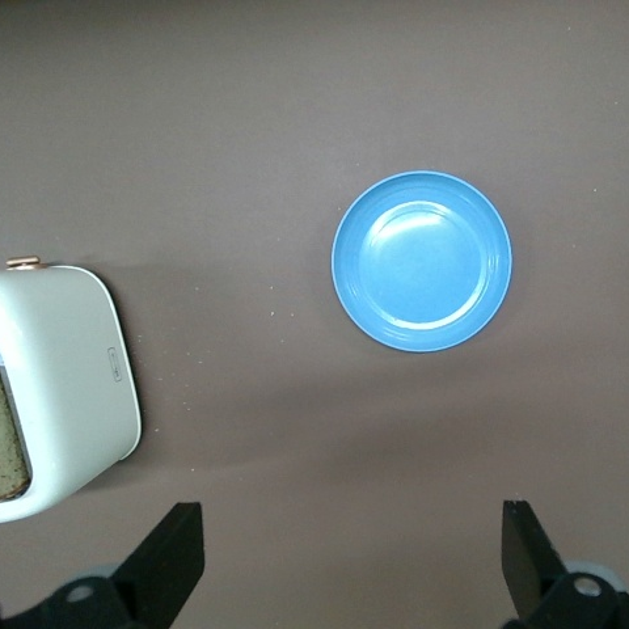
In gripper-forward terms, how far away is the toaster near (62, 380) from the tips? [m]

approximately 0.295 m

How close are the fingertips to the blue plate near (422, 261), distance-wise? [m]

approximately 0.432 m

Find the left/right offset of the toaster near (62, 380) relative to the tips of the gripper. [m]

0.287 m left

